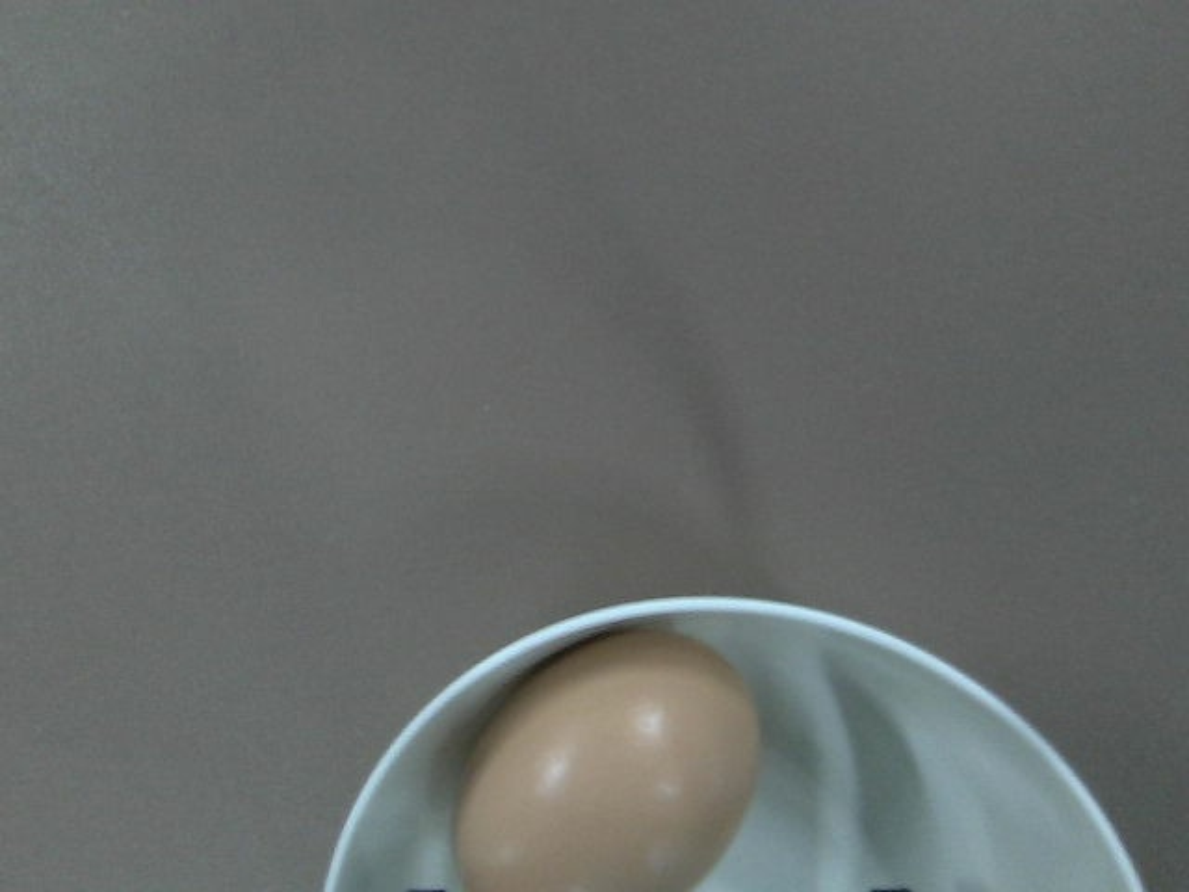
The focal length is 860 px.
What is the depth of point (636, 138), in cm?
16.8
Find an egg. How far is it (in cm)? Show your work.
Pixel: (608, 781)
Edges: (470, 760), (758, 760)
Apparent span = 758 - 470 = 288 px
Actual span ≈ 4.8 cm
Depth = focal length × actual span / apparent span = 860 × 4.8 / 288 = 14.3 cm
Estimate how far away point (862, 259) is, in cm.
16.3
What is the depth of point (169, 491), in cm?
18.1
